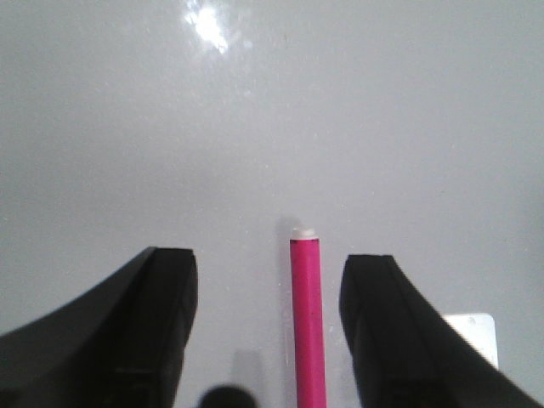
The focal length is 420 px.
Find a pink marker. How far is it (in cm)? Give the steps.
Pixel: (304, 263)
Endpoints: (294, 319), (321, 317)
Span in pixels = √((321 − 294)² + (319 − 317)²) = 27 px
Actual span ≈ 1.4 cm
Distance = focal length × actual span ÷ span in pixels = 420 × 1.4 ÷ 27 = 21.8 cm
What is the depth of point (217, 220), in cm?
23.1
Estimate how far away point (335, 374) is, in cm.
22.5
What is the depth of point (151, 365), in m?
0.07
